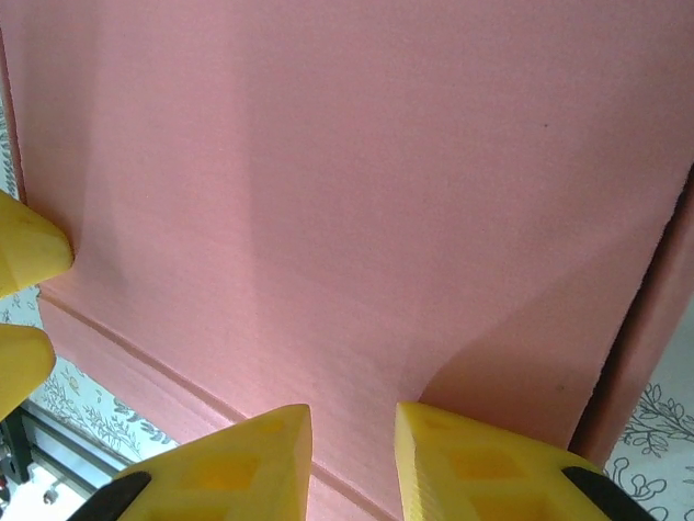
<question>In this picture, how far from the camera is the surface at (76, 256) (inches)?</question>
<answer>6.1 in, roughly.</answer>
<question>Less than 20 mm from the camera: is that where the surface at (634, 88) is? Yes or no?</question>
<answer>No</answer>
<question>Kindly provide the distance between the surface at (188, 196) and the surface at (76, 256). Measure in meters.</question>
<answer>Approximately 0.072 m.</answer>
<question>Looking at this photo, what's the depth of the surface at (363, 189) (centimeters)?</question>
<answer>About 8.4 cm from the camera.</answer>
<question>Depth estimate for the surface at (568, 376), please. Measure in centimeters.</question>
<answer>7.2 cm, roughly.</answer>
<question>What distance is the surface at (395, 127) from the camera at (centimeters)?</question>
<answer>Roughly 7.6 cm.</answer>
